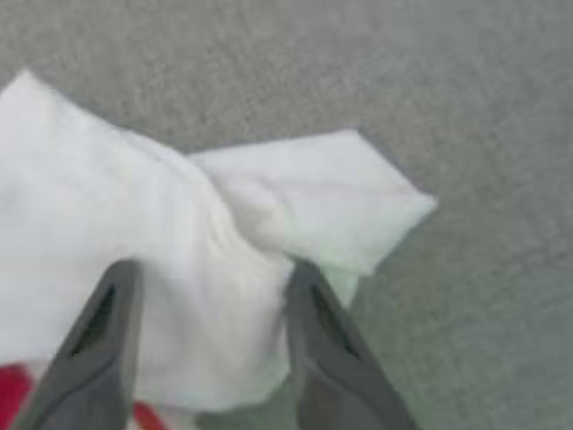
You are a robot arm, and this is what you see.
Say the depth of point <295, 88>. Answer in mm. Number only. -> 136
Checking: how far is point <479, 17> from my camera right now, in mm? Number only. -> 140
what is distance of point <333, 19> to the camera
Answer in mm. Number only. -> 141
Let me know the depth of point <548, 209>. Answer in mm. Number only. -> 130
what depth is point <504, 123> at
Answer in mm. Number only. -> 134
How far from the camera would you say point <234, 132> is, in mm? Number only. -> 134
More than 100 millimeters between the camera and point <453, 79>? -> yes
Calculate the distance from point <479, 17> to point <453, 79>. Answer in mm. Number only. -> 17
